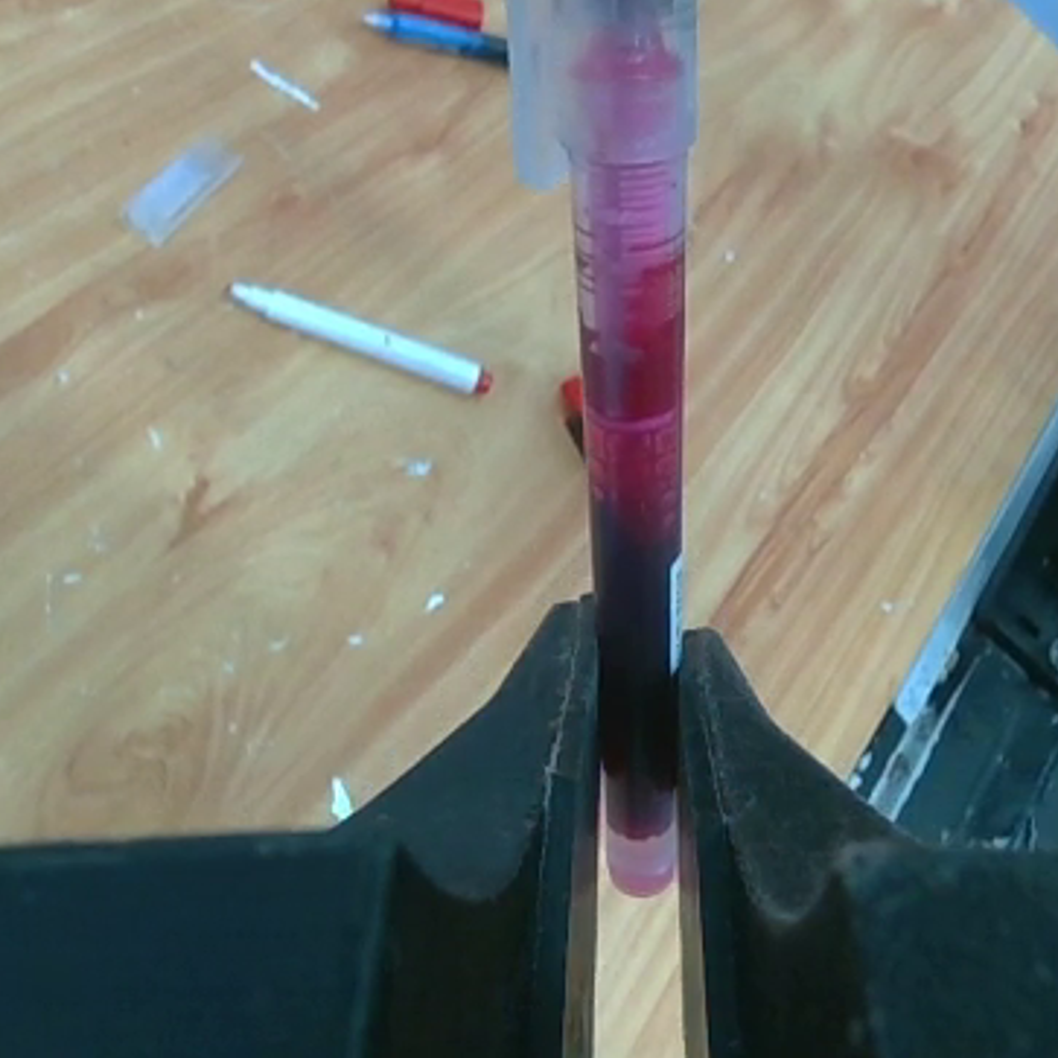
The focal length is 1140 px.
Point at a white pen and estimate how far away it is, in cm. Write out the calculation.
Pixel: (284, 310)
Edge pixels: (231, 288), (490, 385)
Span in the image = sqrt((490 - 231)^2 + (385 - 288)^2) = 277 px
Physical span ≈ 8.3 cm
Distance from the camera = focal length * physical span / span in the image = 1140 * 8.3 / 277 = 34.2 cm
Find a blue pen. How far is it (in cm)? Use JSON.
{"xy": [426, 33], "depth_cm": 41.1}
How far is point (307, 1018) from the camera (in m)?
0.037
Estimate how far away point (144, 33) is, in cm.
36.8
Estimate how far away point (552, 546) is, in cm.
35.8
